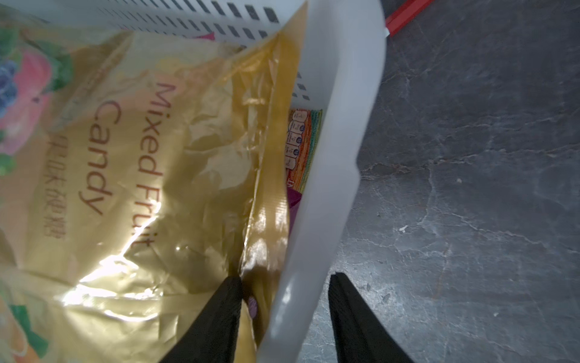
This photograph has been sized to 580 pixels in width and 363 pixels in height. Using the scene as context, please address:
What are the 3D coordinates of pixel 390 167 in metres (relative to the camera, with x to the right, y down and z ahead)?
(0.081, -0.006, 0.158)

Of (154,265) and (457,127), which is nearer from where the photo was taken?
(154,265)

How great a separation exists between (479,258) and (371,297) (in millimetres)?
79

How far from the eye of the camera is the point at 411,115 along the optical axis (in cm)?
15.0

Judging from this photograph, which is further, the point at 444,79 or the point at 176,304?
the point at 444,79

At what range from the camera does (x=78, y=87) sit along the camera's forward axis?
3.24 inches

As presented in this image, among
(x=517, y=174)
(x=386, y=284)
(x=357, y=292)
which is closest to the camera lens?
(x=357, y=292)

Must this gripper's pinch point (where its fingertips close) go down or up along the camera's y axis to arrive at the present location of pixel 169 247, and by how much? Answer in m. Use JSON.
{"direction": "up", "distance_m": 0.023}

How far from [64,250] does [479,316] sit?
0.242 meters

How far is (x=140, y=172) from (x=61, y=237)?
0.043 m

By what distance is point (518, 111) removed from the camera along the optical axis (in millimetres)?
128

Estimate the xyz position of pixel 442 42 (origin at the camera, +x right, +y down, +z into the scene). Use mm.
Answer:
(109, -87, 141)

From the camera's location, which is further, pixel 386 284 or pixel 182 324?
pixel 386 284

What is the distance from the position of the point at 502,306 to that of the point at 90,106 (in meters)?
0.252

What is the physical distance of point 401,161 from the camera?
0.154 metres

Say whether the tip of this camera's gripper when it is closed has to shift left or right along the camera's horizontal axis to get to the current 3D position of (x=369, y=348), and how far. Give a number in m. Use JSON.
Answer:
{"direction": "right", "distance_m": 0.023}

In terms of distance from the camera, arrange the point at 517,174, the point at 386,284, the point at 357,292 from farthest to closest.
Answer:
1. the point at 386,284
2. the point at 517,174
3. the point at 357,292

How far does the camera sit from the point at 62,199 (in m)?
0.080

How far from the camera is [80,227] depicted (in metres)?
0.082

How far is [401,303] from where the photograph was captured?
15.9 cm

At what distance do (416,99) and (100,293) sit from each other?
21.1 centimetres

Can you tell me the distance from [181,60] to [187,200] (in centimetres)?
5.4

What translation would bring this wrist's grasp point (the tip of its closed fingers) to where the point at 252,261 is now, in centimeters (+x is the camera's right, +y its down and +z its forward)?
(-1.5, -1.5, -0.5)

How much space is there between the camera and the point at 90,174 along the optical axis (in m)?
0.079

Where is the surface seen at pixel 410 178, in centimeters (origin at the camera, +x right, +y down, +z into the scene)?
(9.4, 0.2, 15.3)

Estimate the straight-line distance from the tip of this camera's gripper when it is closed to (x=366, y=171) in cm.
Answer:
11.0

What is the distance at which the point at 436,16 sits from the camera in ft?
0.464
